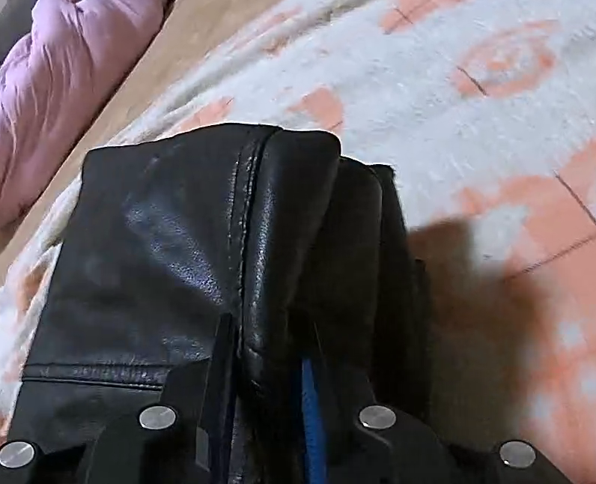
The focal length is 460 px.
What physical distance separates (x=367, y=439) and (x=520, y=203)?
0.449ft

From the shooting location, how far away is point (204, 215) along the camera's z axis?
0.13 meters

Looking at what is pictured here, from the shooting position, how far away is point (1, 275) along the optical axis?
89.8 centimetres

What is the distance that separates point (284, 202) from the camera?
114 millimetres

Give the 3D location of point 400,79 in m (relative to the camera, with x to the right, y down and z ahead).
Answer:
(0.066, -0.102, 0.274)

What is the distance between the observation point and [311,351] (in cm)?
9.9

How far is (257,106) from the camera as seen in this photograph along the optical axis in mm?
395

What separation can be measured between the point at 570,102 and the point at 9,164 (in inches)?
46.83

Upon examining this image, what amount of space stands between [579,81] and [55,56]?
110.8cm

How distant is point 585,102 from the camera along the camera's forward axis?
0.17m

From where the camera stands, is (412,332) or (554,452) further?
(412,332)

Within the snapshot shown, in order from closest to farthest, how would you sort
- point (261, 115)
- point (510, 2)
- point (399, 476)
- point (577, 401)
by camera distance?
1. point (399, 476)
2. point (577, 401)
3. point (510, 2)
4. point (261, 115)

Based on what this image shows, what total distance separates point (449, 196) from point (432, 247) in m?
0.03

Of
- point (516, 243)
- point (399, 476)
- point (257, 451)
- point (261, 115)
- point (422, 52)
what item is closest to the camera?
point (399, 476)

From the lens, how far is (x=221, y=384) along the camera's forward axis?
88 millimetres

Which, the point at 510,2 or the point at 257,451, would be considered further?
the point at 510,2

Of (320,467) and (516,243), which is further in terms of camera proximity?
(516,243)

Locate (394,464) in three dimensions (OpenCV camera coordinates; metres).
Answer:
(0.016, 0.036, 0.067)

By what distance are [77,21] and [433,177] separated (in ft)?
3.67

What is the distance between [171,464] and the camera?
0.07 metres

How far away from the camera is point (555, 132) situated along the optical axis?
0.577 ft

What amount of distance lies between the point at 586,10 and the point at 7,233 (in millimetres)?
1403

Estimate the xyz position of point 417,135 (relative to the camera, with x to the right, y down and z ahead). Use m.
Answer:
(0.065, -0.056, 0.238)
